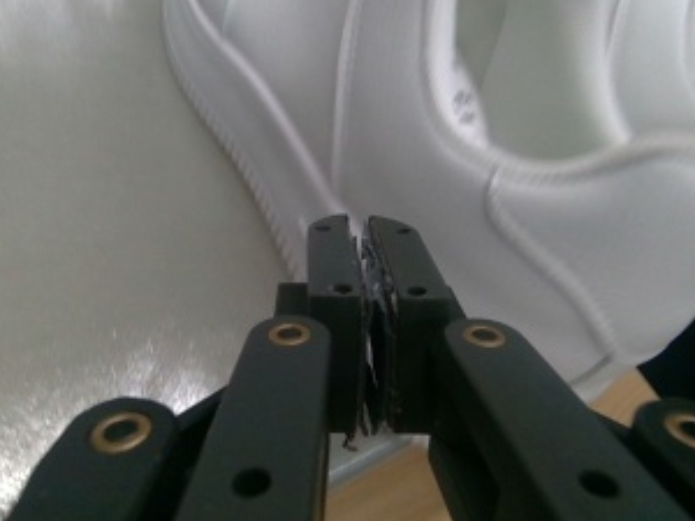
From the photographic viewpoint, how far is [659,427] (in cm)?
6.3

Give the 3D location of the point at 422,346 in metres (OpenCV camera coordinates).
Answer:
(0.013, 0.015, 0.086)

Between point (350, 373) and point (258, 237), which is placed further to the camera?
point (258, 237)

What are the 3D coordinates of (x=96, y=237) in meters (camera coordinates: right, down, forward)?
(-0.177, -0.016, 0.346)

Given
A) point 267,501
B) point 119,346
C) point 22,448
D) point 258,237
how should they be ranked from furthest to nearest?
point 258,237 > point 119,346 > point 22,448 > point 267,501

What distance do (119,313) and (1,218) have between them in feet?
0.330

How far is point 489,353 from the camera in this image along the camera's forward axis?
74mm

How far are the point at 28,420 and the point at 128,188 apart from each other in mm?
181

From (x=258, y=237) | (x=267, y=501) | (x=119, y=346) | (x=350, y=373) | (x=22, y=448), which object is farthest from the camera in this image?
(x=258, y=237)

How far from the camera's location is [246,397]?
2.51 inches

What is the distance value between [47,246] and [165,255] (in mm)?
77

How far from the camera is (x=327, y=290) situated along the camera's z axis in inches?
3.45

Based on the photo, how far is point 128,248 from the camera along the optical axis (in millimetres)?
354

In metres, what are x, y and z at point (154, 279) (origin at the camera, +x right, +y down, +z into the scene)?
(-0.137, 0.013, 0.350)

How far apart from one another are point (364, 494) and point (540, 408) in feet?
1.008

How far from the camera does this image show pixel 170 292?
35.0 cm

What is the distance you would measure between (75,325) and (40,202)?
97 millimetres

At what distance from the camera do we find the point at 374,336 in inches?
3.64

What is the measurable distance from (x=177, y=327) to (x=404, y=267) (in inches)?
10.97

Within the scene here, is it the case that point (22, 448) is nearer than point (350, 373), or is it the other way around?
point (350, 373)

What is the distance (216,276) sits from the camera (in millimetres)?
375

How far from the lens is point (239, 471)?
0.053 m
